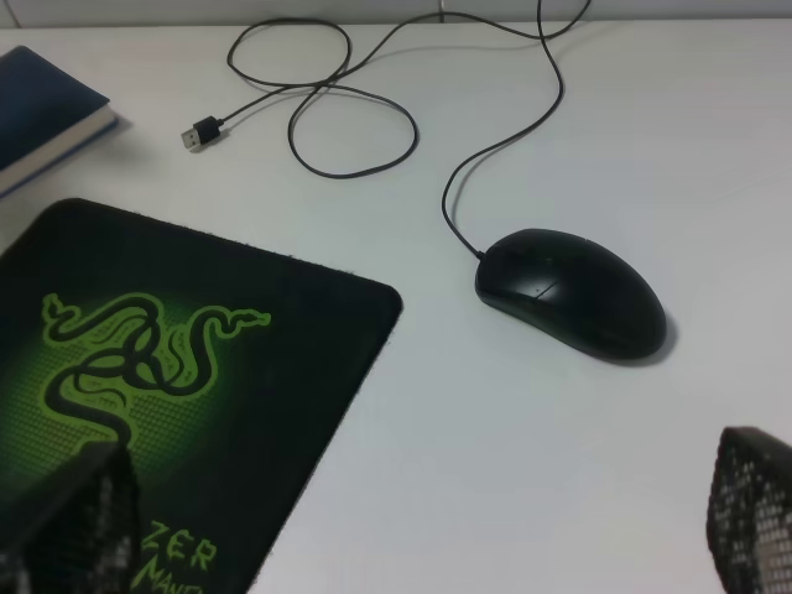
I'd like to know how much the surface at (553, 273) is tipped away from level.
15°
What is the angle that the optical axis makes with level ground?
51°
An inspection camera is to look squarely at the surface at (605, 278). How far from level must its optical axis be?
79°
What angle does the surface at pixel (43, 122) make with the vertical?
89°
